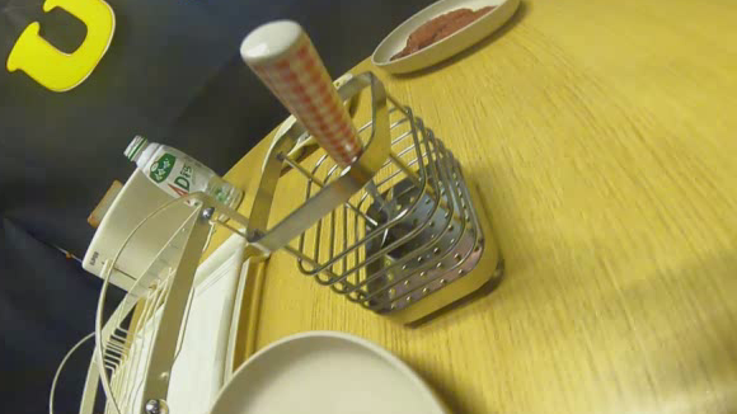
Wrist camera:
Which one is more in the foreground, the surface at (649, 393) or the surface at (731, 116)? Format: JSON Answer: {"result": "surface at (649, 393)"}
Which one is more in the foreground, the surface at (178, 153) or the surface at (103, 166)? Format: JSON Answer: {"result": "surface at (178, 153)"}
Which one is more in the foreground, the surface at (188, 56) or the surface at (88, 276)? Format: JSON Answer: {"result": "surface at (188, 56)"}
How far apart are the surface at (103, 166) and the surface at (188, 56) in real space, point to point, in centimetres? Format: JSON Answer: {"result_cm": 36.1}
Guess how far the surface at (684, 248) is from the lens. Use centimetres. Format: JSON Answer: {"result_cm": 13.0}
